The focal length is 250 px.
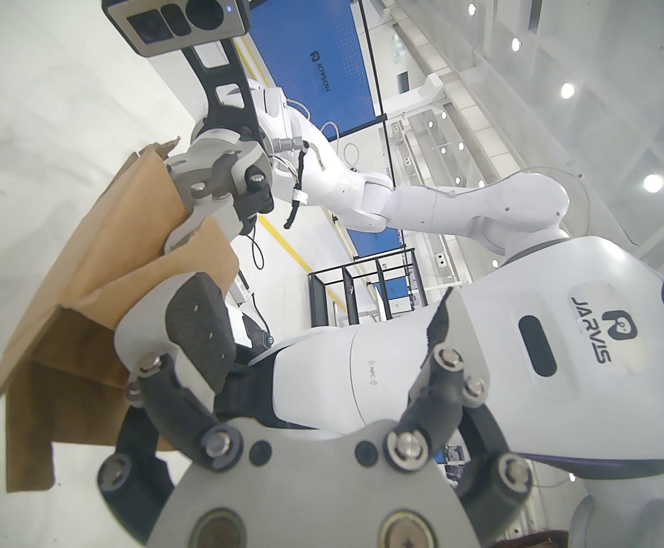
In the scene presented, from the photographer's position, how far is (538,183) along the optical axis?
1.188 ft

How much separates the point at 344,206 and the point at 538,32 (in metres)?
5.153

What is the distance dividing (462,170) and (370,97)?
3358 mm

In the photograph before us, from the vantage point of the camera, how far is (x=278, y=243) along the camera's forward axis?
2181 mm

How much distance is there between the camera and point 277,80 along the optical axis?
250.1 cm

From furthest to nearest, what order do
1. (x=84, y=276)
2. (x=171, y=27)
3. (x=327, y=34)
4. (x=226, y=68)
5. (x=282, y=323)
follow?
(x=327, y=34), (x=282, y=323), (x=226, y=68), (x=171, y=27), (x=84, y=276)

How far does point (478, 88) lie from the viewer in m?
4.264

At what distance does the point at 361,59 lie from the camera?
2.349 m

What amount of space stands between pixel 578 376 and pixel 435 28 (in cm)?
666.9

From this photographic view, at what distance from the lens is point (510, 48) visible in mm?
3486

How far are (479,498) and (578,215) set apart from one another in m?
4.991

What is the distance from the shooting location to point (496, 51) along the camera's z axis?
12.192ft

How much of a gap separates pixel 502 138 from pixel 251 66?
4.303 meters

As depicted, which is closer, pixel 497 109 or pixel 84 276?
pixel 84 276

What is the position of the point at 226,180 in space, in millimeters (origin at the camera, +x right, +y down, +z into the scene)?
(-51, -55, 138)

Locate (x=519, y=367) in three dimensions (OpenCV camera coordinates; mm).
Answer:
(239, 105, 282)

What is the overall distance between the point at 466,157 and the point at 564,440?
19.662 ft

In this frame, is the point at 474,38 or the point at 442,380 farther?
the point at 474,38

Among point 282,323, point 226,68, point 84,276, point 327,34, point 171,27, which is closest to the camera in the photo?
point 84,276

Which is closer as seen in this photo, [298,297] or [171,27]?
[171,27]

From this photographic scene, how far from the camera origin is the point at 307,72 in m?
2.439

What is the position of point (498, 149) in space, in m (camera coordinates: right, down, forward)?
(3.193, -2.278, 4.186)

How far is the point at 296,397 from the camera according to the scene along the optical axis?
0.471m
